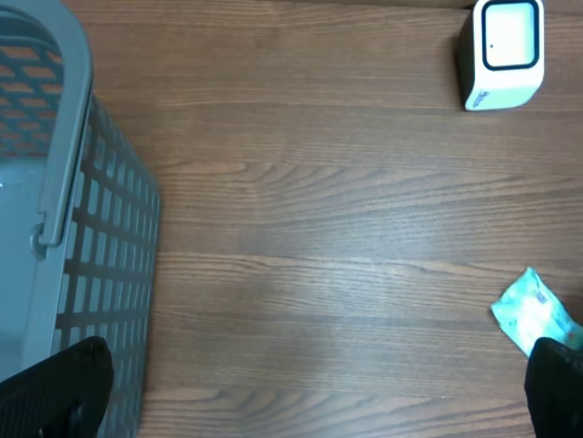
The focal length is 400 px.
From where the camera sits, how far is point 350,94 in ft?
1.786

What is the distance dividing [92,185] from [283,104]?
1.019 ft

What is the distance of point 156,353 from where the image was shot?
0.482 metres

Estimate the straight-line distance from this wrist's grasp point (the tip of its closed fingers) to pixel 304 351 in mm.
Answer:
402

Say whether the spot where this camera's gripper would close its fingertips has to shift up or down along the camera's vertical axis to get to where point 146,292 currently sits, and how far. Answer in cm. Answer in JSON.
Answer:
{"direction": "down", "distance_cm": 4.7}

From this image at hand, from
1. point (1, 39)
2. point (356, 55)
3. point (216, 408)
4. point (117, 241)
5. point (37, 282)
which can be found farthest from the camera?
point (356, 55)

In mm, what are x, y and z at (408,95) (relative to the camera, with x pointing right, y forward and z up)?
(164, 541, 172)

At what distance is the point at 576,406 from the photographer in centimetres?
6.3

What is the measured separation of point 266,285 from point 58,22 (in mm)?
336

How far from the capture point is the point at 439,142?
525mm

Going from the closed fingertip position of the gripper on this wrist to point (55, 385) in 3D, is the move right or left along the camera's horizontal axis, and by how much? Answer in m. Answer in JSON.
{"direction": "left", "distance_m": 0.045}

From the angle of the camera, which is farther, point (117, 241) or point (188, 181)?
point (188, 181)

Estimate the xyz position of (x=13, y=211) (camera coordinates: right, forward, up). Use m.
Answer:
(-0.348, 0.512, 0.010)

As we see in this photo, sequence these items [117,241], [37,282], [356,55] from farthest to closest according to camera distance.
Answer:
[356,55]
[117,241]
[37,282]

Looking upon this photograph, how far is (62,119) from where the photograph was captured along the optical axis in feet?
0.794

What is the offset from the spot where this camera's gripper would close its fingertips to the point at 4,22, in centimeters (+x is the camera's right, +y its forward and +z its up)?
(-19.7, 17.9, 16.6)

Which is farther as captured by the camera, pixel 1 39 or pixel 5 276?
pixel 5 276

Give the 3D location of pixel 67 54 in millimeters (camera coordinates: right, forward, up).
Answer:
(-139, 251, 102)

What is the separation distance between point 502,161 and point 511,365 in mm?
503

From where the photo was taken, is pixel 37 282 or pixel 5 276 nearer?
pixel 37 282

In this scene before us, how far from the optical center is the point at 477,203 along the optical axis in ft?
1.658

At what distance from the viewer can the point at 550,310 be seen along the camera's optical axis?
46.9 centimetres

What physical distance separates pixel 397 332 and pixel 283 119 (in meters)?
0.315

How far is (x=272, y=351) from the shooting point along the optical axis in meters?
0.478

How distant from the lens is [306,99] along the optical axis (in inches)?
21.46

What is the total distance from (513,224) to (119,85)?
1.854ft

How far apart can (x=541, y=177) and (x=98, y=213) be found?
52.5 cm
